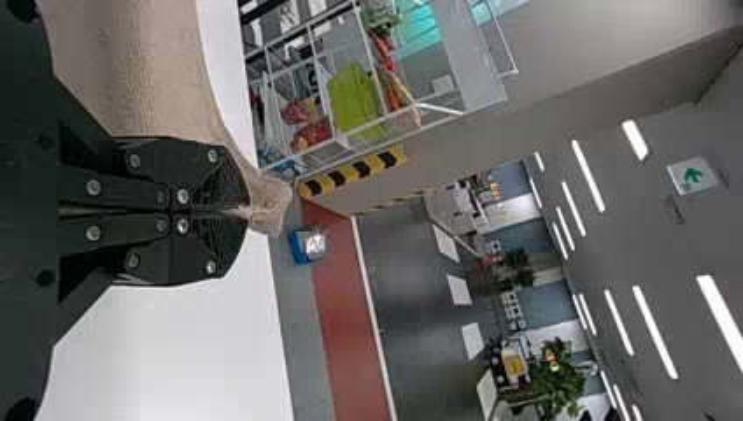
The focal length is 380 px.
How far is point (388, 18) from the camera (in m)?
1.947
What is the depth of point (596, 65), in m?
2.093
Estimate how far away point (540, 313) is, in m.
12.456
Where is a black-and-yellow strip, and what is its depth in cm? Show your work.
Pixel: (381, 162)
Edge pixels: (298, 192), (402, 153)
Apparent span = √((402 − 298)² + (192 − 153)²) = 111 px
True span ≈ 80.0 cm
Distance from the camera = focal length × true span ÷ apparent span = 380 × 80.0 ÷ 111 = 273.9 cm
